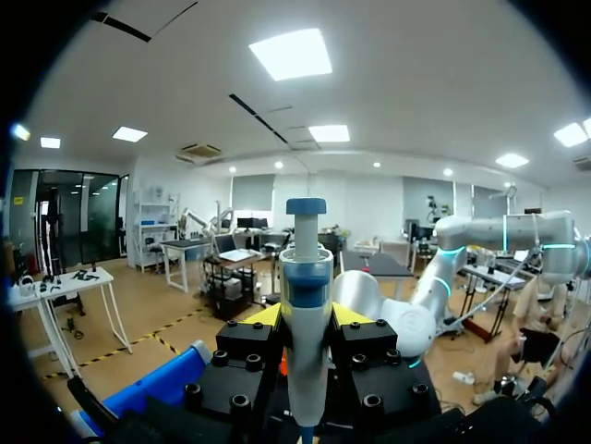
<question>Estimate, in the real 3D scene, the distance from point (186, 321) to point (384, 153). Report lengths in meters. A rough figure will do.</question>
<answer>Estimated: 4.16 m.</answer>
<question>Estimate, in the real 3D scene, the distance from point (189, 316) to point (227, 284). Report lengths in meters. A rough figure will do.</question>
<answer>Estimated: 0.71 m.</answer>
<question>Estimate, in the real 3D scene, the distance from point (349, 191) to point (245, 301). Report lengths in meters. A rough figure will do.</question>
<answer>Estimated: 3.89 m.</answer>
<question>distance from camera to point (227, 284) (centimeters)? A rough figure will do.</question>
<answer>Close to 245 cm.</answer>
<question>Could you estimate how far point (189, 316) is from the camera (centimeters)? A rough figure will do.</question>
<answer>Depth: 194 cm.</answer>
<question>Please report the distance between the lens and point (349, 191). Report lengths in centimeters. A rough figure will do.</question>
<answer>Looks like 515 cm.</answer>
